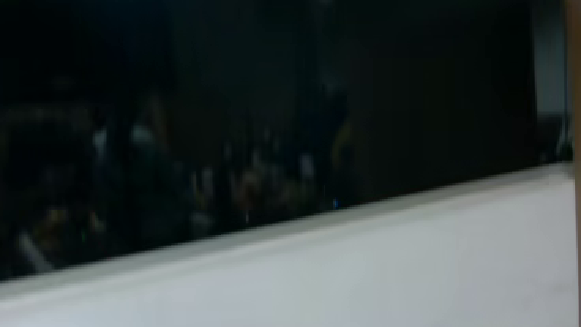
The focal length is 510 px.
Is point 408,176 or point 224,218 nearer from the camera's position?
point 224,218

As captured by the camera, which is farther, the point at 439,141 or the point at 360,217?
the point at 439,141

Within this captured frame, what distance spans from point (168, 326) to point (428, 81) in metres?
0.64

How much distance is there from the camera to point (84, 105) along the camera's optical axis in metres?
0.72

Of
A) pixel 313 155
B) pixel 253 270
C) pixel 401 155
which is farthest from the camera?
pixel 401 155

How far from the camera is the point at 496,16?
1.04 meters

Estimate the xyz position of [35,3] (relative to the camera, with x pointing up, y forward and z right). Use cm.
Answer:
(20.4, 69.1, -32.5)

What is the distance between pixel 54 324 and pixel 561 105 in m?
1.07

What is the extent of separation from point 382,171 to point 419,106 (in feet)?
0.48

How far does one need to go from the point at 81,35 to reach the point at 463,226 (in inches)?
27.07

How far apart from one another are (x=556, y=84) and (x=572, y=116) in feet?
0.44

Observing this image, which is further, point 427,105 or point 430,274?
point 427,105

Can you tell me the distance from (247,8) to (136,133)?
25.8cm

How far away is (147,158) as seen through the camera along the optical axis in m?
0.76

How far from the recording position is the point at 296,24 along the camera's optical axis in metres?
0.85

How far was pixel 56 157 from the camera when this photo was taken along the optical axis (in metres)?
0.71

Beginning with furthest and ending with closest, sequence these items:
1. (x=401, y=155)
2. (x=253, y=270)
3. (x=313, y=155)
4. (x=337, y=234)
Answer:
(x=401, y=155)
(x=313, y=155)
(x=337, y=234)
(x=253, y=270)

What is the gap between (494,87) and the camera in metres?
1.05

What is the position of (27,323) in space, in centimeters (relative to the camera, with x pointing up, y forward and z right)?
(-19.4, 63.0, -31.6)

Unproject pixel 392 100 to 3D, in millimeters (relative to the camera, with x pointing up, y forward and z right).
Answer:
(115, 938, 189)

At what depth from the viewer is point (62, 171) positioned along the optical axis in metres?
0.71

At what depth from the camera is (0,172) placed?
67.8cm

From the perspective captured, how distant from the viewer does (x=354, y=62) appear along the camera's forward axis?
903 millimetres
